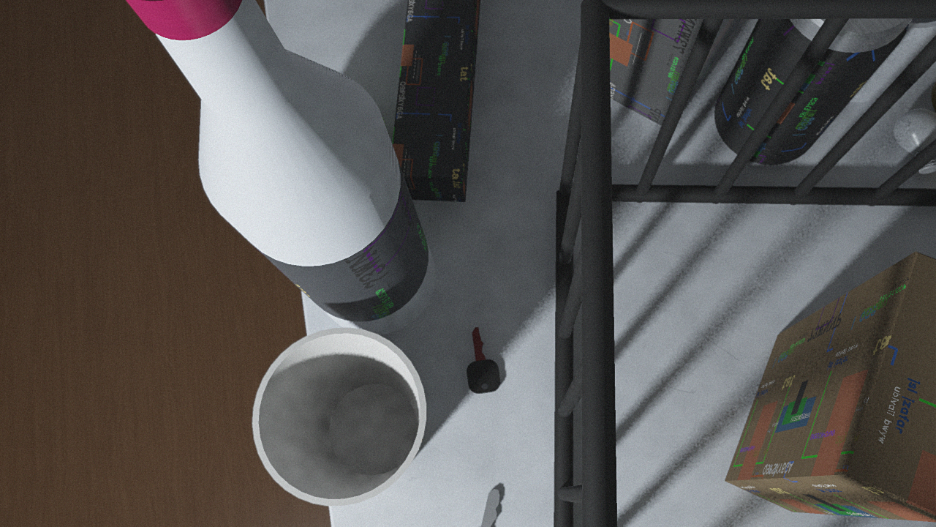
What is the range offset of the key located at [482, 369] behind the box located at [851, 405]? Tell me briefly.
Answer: Around 16.0 centimeters, I think.
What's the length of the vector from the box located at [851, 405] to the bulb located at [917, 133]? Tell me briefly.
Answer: Somewhere around 24.8 centimeters.
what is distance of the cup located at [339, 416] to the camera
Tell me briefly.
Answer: Somewhere near 44.9 centimeters.
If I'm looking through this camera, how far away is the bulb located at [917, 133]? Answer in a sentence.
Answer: I'd say 45.9 centimeters.
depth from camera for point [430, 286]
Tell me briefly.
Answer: About 45.9 centimeters from the camera.
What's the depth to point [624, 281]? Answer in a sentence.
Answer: I'd say 46.7 centimeters.
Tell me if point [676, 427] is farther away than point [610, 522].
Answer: yes
